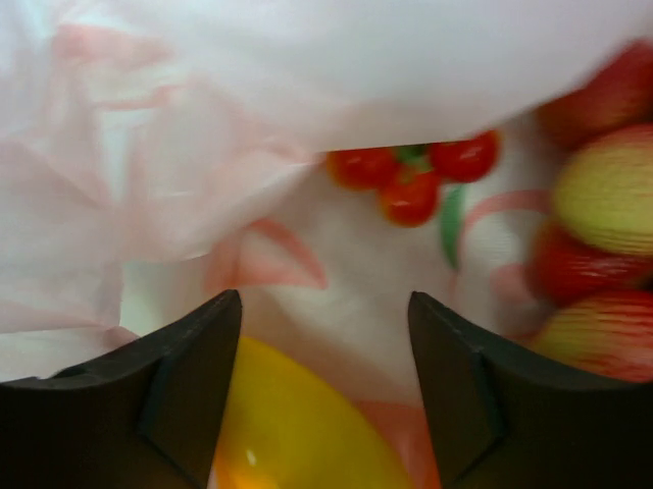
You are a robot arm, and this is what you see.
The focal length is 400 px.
* **claw tip to the glossy yellow mango at (297, 433) distance:** 5 cm
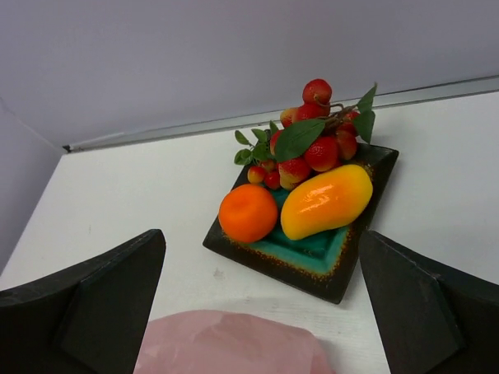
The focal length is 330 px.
* **claw tip to the teal plate at (324, 250) distance:** 26 cm
